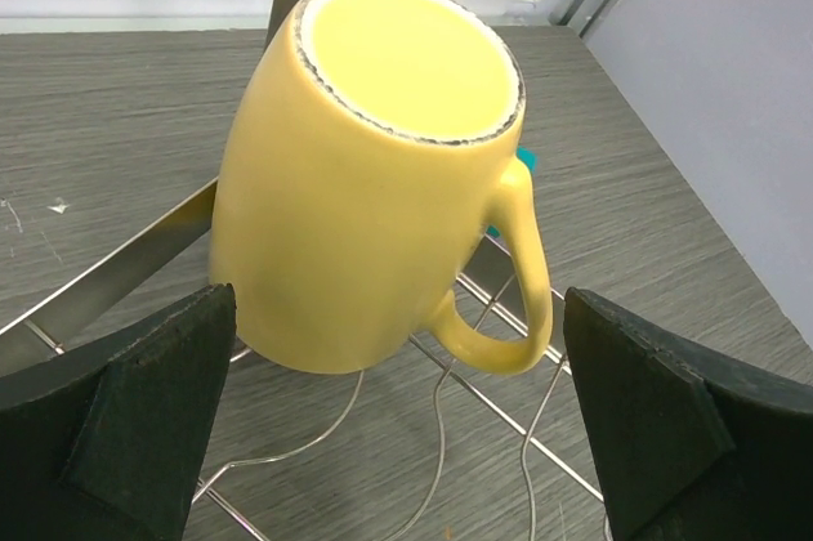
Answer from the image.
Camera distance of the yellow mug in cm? 11.6
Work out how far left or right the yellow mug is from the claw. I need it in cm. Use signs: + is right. -0.5
